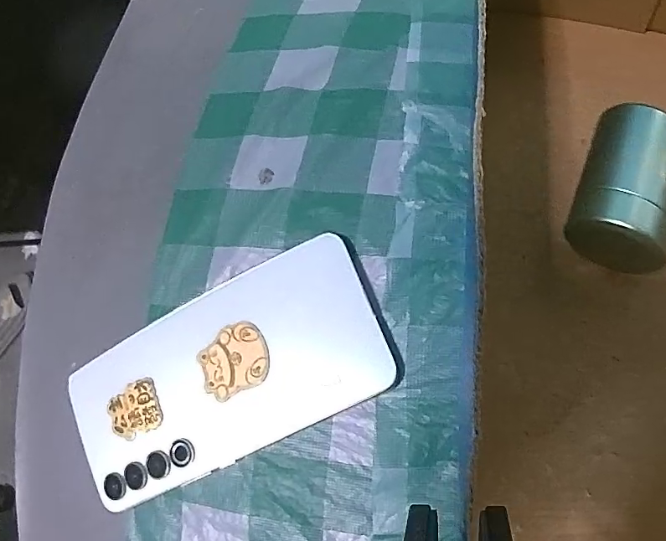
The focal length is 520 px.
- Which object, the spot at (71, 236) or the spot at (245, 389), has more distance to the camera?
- the spot at (71, 236)
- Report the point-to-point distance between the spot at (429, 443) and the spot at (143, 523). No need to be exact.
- 143 millimeters
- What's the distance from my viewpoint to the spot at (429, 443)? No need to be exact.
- 197 millimeters
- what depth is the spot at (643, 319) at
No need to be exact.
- 190 millimeters
